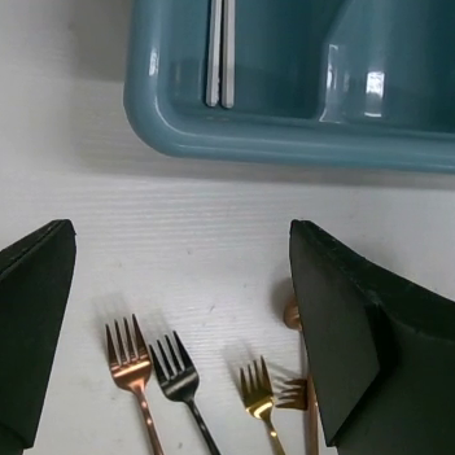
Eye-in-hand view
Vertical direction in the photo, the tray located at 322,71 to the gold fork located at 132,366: down.
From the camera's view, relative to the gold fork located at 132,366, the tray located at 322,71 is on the right.
